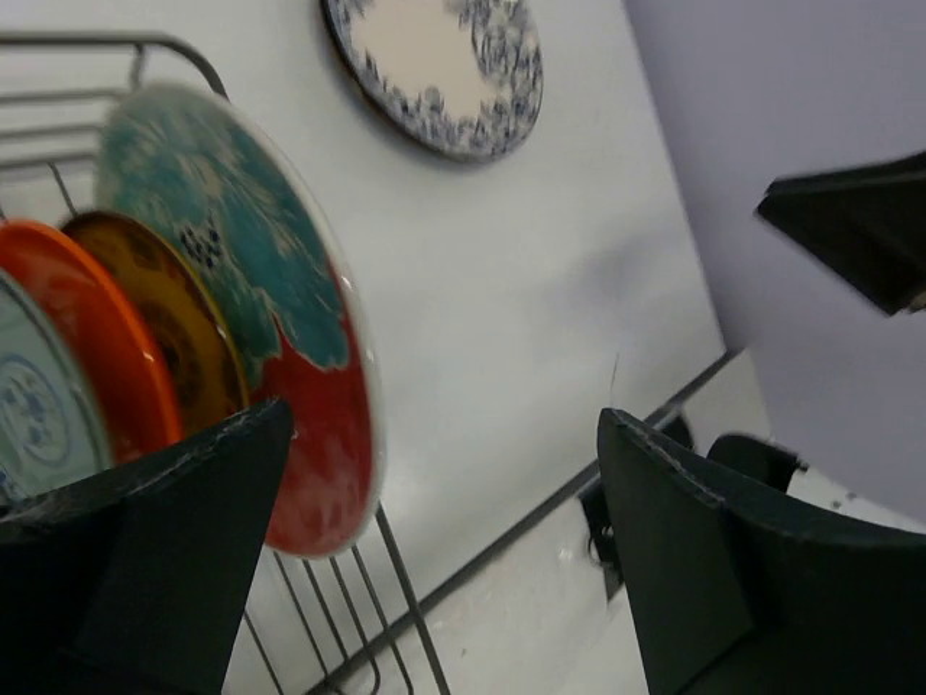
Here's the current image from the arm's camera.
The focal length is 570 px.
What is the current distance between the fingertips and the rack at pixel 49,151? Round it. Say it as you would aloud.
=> Thirty-one centimetres.
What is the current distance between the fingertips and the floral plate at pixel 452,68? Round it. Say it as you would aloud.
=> Forty-one centimetres.
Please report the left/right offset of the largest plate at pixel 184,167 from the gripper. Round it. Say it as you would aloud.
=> Eleven centimetres to the left.
